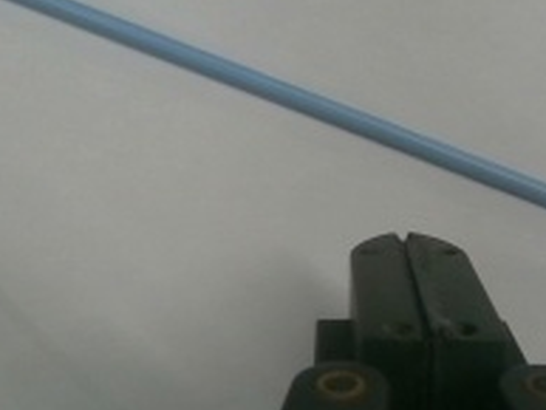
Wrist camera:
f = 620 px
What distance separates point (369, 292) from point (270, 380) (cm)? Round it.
about 5cm

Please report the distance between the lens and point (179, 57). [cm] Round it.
about 15cm

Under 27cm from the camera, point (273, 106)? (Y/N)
Y

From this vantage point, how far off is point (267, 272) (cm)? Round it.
about 13cm

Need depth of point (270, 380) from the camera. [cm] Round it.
about 13cm

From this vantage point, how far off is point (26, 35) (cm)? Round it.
about 15cm

